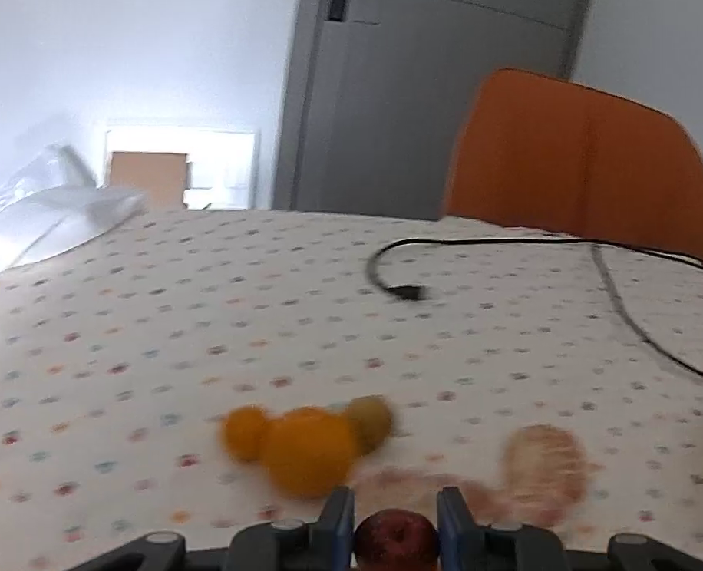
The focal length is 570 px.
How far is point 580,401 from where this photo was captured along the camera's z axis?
1.043 feet

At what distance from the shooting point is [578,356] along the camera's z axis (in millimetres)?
366

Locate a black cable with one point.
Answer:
(620, 311)

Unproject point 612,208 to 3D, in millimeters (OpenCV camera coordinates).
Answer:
(393, -127, 803)

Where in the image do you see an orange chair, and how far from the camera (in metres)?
(591,160), 0.798 metres

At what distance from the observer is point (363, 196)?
1805 mm

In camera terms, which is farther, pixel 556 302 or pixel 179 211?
pixel 179 211

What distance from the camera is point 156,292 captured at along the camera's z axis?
0.367m

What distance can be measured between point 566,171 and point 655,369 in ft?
1.576

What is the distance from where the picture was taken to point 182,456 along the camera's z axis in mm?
241

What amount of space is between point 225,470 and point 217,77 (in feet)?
5.101

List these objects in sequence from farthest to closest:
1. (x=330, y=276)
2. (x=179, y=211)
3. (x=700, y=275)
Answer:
(x=700, y=275) → (x=179, y=211) → (x=330, y=276)

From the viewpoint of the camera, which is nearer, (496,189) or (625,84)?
(496,189)

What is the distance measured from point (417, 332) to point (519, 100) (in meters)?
0.511

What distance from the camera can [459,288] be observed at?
1.423 feet

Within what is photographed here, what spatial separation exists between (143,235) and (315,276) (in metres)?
0.150

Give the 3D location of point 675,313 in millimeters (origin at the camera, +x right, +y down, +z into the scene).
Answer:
(294, 18, 462)

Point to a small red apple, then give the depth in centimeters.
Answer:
(397,538), 12.0 centimeters

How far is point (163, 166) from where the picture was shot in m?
1.617

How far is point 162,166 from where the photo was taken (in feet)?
5.302
